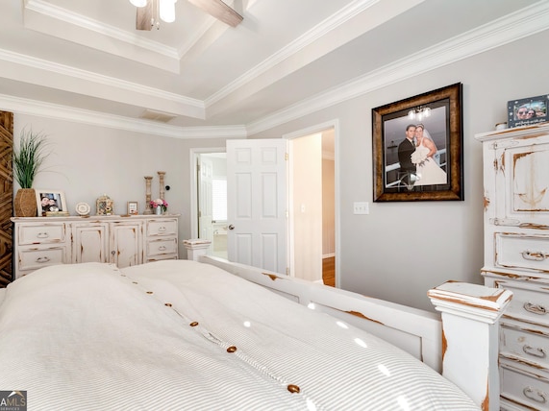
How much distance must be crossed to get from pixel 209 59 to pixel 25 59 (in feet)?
5.56

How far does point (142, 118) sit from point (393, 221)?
10.9 feet

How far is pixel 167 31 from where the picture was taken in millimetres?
2508

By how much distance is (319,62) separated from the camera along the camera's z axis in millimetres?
2371

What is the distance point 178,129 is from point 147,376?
401cm

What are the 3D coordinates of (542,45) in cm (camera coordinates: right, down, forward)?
(163, -98, 175)

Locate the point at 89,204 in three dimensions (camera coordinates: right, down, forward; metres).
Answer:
(-2.27, -0.02, 3.50)

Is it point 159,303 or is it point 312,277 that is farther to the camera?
point 312,277

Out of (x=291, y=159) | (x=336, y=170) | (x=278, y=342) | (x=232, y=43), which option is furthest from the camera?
(x=291, y=159)

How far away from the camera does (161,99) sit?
3424mm

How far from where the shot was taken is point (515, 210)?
1569mm

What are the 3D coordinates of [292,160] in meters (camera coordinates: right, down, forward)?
(0.24, -0.58, 3.73)

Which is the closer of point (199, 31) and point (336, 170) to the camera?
point (199, 31)

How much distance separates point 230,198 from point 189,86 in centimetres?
138

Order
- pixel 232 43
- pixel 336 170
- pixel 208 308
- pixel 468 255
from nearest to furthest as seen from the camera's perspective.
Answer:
pixel 208 308
pixel 468 255
pixel 232 43
pixel 336 170

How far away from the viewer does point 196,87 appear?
3307 millimetres

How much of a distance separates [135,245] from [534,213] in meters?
3.60

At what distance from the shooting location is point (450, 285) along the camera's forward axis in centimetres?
86

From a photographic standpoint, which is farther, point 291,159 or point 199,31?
point 291,159

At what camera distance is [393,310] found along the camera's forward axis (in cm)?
96

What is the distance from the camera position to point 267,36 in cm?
232

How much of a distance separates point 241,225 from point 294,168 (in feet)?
3.45

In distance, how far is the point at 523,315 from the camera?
1.51m
